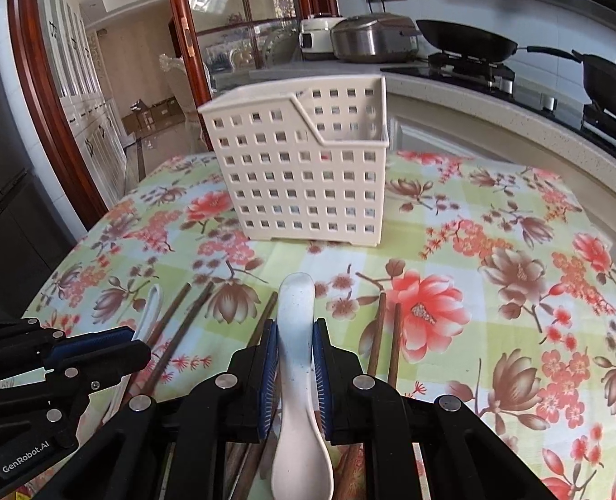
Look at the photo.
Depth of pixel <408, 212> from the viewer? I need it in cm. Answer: Maybe 30.4 cm.
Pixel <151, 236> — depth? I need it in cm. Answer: Its depth is about 33.4 cm.
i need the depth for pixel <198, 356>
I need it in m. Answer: 0.200 m, roughly.
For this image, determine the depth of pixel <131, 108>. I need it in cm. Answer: 420.5 cm, roughly.
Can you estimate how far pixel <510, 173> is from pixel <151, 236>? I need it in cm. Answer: About 55.3 cm apart.
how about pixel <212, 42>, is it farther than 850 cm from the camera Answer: No
